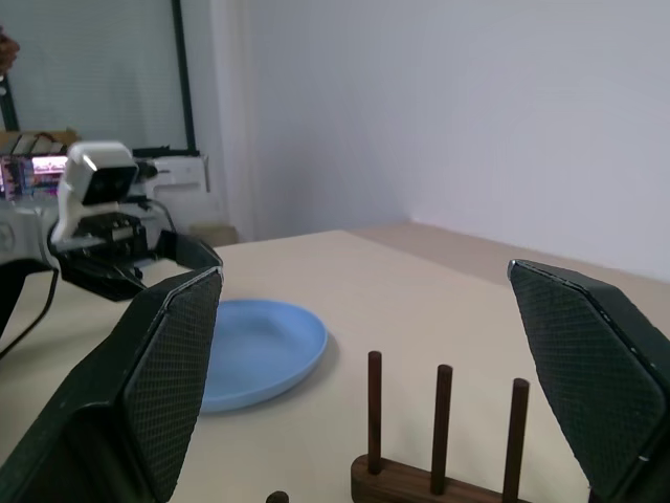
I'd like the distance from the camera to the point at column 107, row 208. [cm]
From the viewpoint of this photo, the point at column 107, row 208 is 34.3 cm away.
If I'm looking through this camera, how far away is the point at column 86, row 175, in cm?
The distance from the camera to the point at column 86, row 175 is 30.9 cm.
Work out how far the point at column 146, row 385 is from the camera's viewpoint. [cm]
Relative to the camera, the point at column 146, row 385 sits at a depth of 6.3 cm.
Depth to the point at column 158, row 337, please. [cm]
The point at column 158, row 337 appears at a camera distance of 6.7 cm.
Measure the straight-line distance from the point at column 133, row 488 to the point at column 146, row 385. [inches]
The 3D distance between the point at column 133, row 488 and the point at column 146, row 385 comes to 0.6 in.
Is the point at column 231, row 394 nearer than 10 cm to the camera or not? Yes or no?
No
